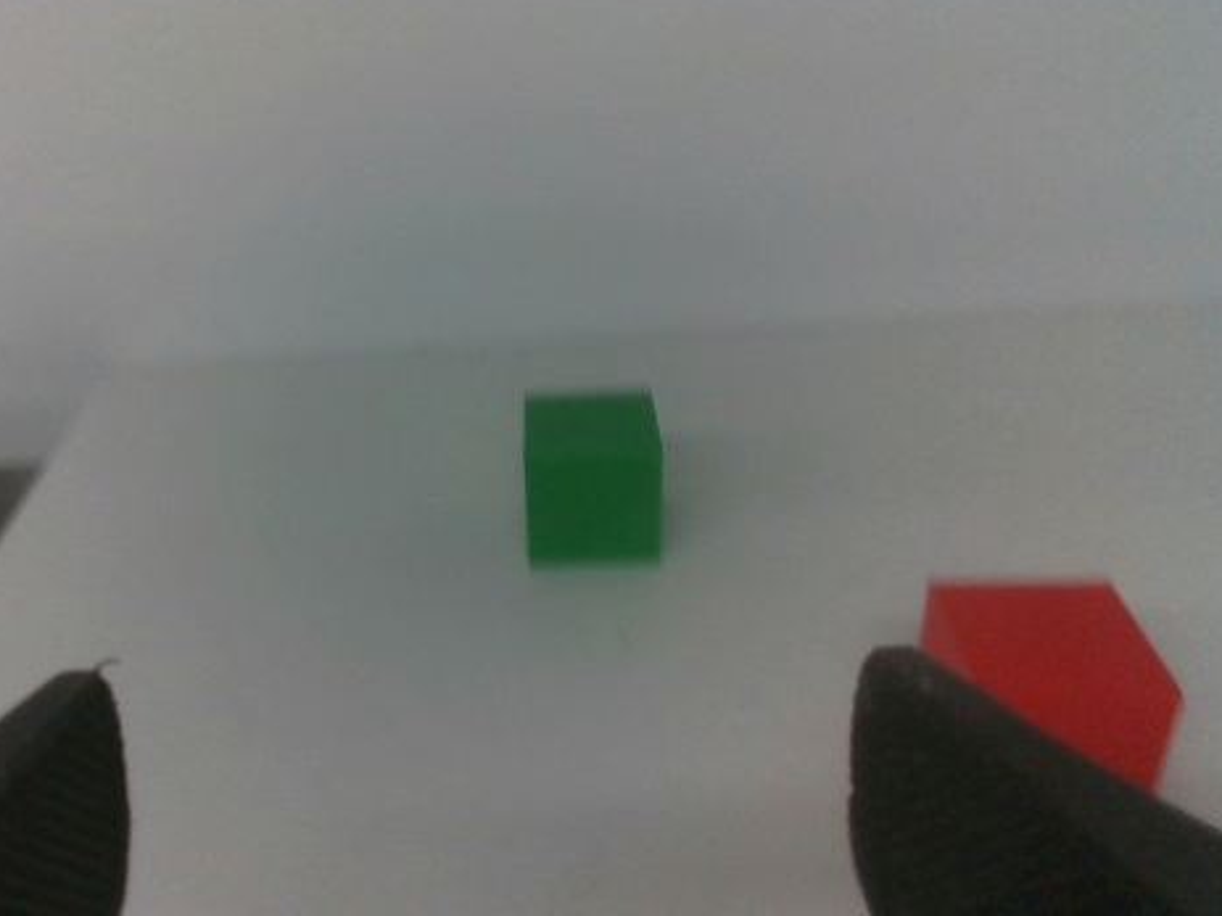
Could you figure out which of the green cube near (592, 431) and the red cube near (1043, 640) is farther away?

The green cube.

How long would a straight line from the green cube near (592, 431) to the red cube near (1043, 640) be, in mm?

About 174 mm.

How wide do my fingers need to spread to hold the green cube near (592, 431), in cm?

About 5.0 cm.

